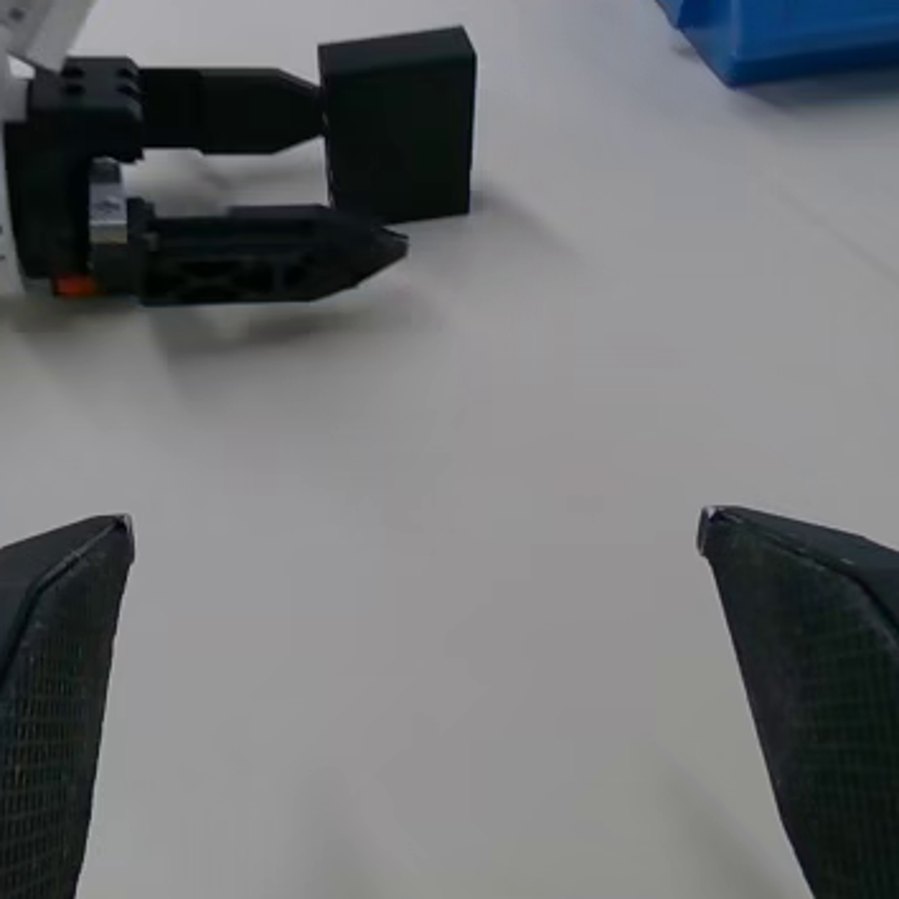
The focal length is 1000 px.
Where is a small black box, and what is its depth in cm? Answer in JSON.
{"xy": [397, 123], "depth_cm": 30.3}
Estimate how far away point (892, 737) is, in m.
0.07
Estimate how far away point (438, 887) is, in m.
0.17
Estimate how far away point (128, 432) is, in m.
0.26
